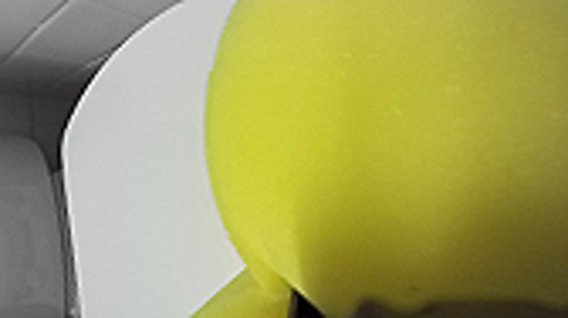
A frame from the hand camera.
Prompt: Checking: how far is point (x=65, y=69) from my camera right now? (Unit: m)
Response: 0.417 m

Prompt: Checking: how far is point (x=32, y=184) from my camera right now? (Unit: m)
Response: 0.333 m

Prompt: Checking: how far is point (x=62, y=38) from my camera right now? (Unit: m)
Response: 0.336 m

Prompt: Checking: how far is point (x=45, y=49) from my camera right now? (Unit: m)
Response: 0.355 m

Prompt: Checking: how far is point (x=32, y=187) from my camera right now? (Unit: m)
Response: 0.331 m

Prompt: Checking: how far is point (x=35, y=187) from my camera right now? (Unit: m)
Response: 0.332 m

